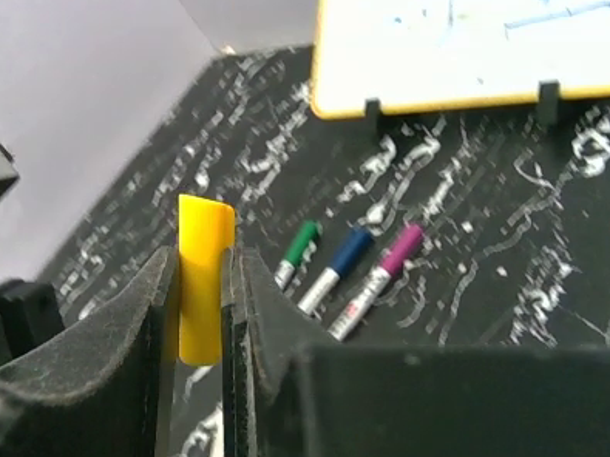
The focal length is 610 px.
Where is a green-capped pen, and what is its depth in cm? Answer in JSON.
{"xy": [308, 233], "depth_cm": 50.4}
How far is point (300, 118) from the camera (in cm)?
65.4
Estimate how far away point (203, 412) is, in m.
0.445
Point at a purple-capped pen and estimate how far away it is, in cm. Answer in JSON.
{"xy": [408, 241], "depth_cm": 43.8}
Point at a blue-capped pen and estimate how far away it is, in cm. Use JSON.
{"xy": [352, 249], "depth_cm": 46.2}
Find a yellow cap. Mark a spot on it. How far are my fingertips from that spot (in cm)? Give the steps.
Where the fingertips would meet: pixel (202, 258), depth ≈ 14.9 cm
Yellow cap: pixel (206, 218), depth ≈ 14.5 cm
Ahead = object depth - fingertip depth = 14.5 - 14.9 = -0.4 cm
Right of the fingertips ≈ 0.1 cm
Down from the fingertips ≈ -1.0 cm
Straight-line distance = √(ahead² + right² + down²) = √((-0.4)² + 0.1² + (-1.0)²) = 1.1 cm
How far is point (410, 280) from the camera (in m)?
0.425
